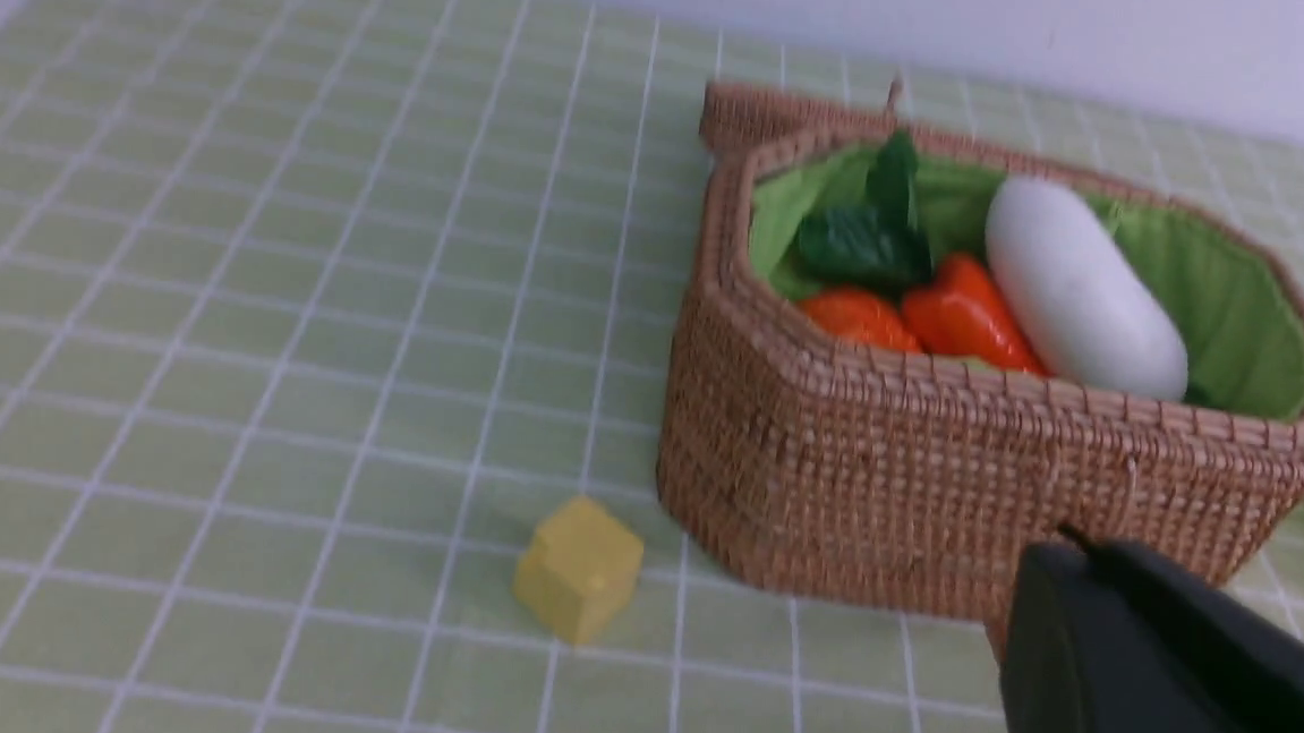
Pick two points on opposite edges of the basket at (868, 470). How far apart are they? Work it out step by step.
True span ≈ 20.8 cm
Edges: (947, 617), (1055, 163)
Span in pixels = √((1055 − 947)² + (617 − 163)²) = 467 px
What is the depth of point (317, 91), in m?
0.62
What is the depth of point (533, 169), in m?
0.61
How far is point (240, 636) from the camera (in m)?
0.37
